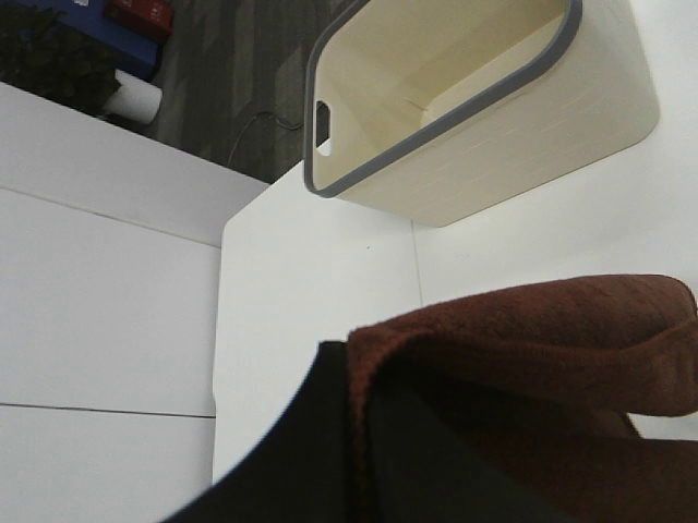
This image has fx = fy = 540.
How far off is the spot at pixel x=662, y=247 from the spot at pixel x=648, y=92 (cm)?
About 15.4 cm.
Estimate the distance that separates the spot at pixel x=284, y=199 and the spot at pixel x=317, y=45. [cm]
About 43.5 cm.
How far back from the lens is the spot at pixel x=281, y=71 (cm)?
About 284.7 cm.
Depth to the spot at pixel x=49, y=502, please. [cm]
About 85.3 cm.
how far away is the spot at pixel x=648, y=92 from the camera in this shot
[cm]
About 53.5 cm.
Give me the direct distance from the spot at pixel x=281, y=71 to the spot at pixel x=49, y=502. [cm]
About 238.2 cm.
